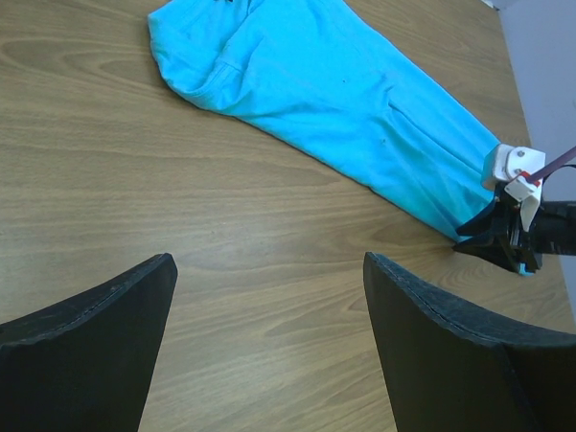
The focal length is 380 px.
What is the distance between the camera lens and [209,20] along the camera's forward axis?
1.074 feet

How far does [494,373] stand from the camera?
5.7 cm

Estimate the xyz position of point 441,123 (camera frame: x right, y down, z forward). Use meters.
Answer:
(0.215, -0.130, 0.528)

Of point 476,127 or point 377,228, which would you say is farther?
point 476,127

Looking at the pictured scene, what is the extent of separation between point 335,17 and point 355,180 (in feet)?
0.62

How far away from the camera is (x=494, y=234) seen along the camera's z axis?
0.38 m

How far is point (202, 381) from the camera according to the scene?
26.3cm

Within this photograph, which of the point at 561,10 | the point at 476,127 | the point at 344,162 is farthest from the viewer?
the point at 561,10

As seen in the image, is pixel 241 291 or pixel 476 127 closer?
pixel 241 291

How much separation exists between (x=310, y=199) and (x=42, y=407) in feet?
1.00

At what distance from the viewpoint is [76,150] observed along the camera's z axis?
245 millimetres

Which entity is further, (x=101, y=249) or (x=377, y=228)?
(x=377, y=228)

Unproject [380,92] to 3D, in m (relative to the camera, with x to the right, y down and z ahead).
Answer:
(0.107, -0.144, 0.439)

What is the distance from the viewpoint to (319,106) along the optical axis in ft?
1.22

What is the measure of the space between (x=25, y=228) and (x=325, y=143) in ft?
0.85

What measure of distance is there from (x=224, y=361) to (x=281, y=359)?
0.05 meters

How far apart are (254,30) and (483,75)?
1.682 ft

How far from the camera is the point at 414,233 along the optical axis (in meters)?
0.45

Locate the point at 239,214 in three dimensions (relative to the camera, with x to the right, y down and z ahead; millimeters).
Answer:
(-40, -2, 310)

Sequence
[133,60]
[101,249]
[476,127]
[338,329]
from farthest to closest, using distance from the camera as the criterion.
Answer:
[476,127] → [338,329] → [133,60] → [101,249]

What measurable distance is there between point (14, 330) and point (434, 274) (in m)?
0.45

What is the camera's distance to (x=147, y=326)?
0.12m

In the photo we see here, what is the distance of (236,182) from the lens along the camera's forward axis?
31.4cm
